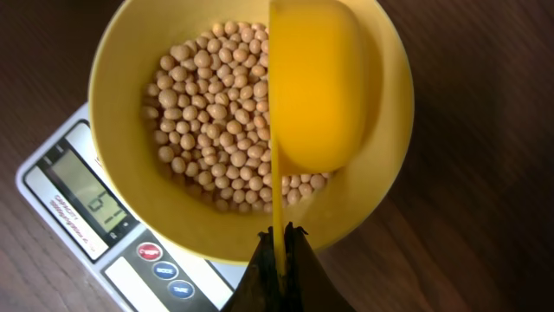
The depth of pixel (x=245, y=289) is sixty millimetres.
Comparing how far pixel (x=209, y=60) and pixel (x=56, y=287) are from the camera, the farther is pixel (x=56, y=287).
Judging by eye, pixel (x=406, y=185) is one hundred eighty-eight millimetres from the camera.
Along the camera's viewing axis, pixel (x=337, y=55) is ninety-three millimetres out.
The estimated depth of pixel (x=447, y=224) from the camera is one hundred eighty-eight millimetres.
From where the picture was taken, pixel (x=363, y=256) is about one hundred eighty-six millimetres away.
